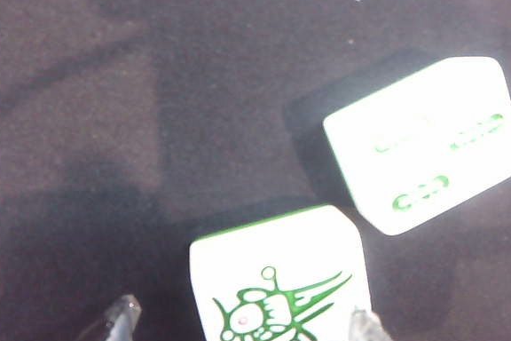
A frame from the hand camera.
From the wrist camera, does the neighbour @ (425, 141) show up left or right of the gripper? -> Right
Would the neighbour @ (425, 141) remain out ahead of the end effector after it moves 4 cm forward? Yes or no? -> No
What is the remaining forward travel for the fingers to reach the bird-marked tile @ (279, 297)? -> 8 mm
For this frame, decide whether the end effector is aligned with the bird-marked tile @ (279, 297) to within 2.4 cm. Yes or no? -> Yes
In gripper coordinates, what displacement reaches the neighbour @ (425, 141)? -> Right by 46 mm; up by 33 mm; forward by 27 mm
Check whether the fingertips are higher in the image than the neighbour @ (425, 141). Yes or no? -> No
